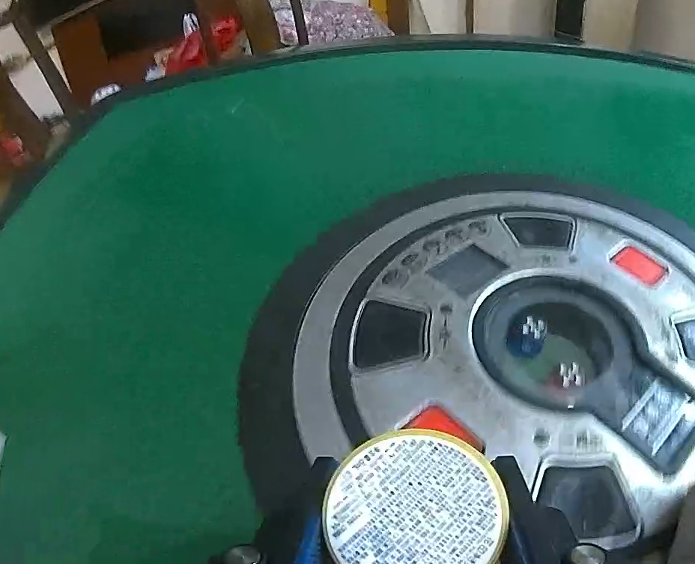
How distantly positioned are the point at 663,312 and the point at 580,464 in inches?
3.07

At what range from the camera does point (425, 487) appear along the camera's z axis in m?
0.083

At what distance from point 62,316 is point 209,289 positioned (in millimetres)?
89

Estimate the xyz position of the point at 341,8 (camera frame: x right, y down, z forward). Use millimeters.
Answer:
(-61, -1104, 1628)

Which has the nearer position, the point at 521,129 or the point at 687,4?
the point at 521,129

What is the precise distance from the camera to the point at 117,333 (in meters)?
0.189

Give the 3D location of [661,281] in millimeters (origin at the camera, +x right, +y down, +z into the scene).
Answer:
(128, -4, 160)

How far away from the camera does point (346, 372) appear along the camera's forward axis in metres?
0.152

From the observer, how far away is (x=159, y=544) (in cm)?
11.8

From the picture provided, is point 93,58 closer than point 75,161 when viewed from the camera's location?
No

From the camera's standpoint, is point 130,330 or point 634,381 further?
point 130,330

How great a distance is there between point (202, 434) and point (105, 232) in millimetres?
171

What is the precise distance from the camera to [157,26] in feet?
5.838

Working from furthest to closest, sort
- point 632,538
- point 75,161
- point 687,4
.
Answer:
1. point 687,4
2. point 75,161
3. point 632,538

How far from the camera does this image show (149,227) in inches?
9.73

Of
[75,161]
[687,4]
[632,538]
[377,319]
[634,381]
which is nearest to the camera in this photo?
[632,538]

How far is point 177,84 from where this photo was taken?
1.551 feet

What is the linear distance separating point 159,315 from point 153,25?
216.7 cm

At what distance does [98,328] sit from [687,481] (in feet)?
0.785

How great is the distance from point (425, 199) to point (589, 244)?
0.261 feet

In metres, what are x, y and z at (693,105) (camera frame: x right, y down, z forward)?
(0.295, -0.174, 0.307)

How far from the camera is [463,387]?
0.460 ft

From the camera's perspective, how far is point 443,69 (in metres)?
0.371
